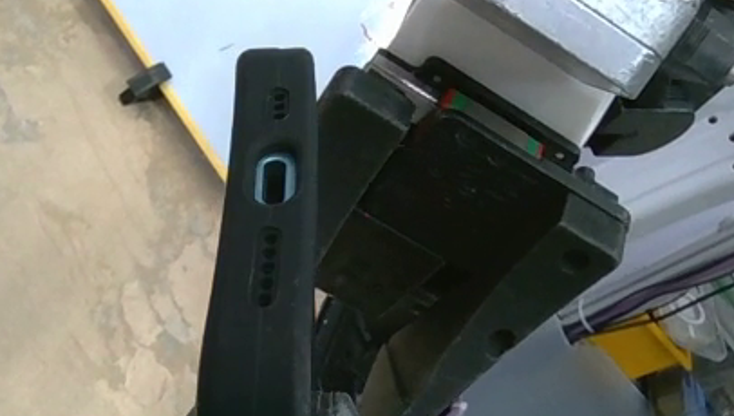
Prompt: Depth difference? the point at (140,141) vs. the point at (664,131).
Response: 0.235 m

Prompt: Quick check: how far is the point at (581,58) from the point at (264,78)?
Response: 0.077 m

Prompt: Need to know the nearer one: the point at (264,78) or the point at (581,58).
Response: The point at (264,78)

